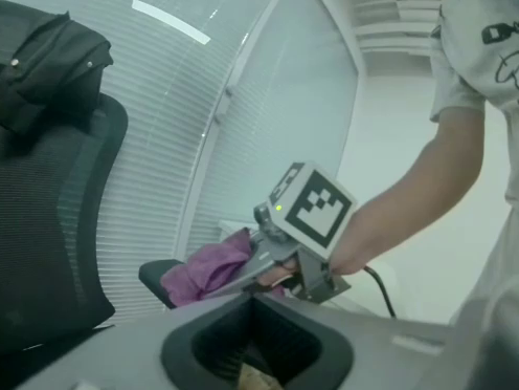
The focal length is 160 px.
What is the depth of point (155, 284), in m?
0.189
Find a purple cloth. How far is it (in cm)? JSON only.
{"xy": [211, 267], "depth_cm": 15.6}
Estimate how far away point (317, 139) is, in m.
0.868
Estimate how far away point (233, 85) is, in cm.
44.7
